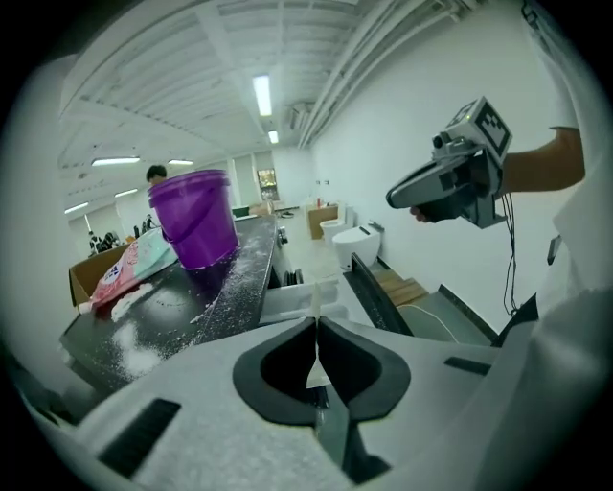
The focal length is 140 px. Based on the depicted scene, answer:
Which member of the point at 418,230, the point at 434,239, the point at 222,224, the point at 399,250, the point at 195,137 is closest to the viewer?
the point at 222,224

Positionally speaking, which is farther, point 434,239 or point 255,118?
point 255,118

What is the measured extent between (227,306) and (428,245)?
5.110ft

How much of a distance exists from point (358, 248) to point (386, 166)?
3.586 feet

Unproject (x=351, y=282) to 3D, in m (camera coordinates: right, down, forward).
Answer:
(0.068, 0.062, 0.235)

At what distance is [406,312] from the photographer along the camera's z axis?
0.975 meters

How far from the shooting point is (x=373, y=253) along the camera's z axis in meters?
1.923

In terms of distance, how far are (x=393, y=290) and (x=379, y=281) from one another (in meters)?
0.214

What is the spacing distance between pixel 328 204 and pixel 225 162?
4479 millimetres

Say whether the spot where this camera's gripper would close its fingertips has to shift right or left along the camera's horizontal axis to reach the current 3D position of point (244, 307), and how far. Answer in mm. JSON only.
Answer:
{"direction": "left", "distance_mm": 80}

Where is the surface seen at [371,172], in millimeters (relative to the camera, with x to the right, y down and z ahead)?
(841, -1045, 1836)

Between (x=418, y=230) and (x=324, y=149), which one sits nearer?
(x=418, y=230)

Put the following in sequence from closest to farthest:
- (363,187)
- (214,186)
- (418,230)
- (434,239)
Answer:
1. (214,186)
2. (434,239)
3. (418,230)
4. (363,187)

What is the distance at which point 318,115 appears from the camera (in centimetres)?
238.1

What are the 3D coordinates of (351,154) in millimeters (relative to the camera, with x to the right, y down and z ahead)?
(701, -1586, 2230)

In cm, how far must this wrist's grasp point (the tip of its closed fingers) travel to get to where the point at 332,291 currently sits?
12.6

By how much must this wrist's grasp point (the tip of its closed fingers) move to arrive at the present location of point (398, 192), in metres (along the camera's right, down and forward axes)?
(0.093, -0.115, 0.037)

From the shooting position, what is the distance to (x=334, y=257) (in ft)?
7.914

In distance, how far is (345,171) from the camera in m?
2.603

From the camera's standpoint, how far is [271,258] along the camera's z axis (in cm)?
23.6

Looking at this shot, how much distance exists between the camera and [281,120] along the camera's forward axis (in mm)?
2779

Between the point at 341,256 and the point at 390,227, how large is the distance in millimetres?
744

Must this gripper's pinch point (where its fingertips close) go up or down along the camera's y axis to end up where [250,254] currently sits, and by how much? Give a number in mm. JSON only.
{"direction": "up", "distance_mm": 37}

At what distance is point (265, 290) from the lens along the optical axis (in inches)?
6.68

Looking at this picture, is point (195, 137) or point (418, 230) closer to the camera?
point (418, 230)

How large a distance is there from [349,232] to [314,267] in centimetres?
75.5

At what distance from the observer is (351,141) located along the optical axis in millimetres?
2110
